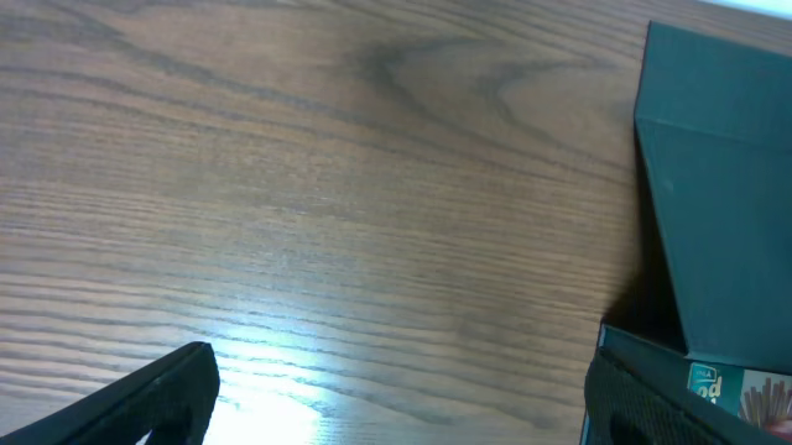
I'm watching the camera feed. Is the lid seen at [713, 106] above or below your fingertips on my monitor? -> above
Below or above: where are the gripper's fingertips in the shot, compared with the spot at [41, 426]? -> above
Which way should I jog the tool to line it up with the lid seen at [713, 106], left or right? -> right
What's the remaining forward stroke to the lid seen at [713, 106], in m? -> 0.262
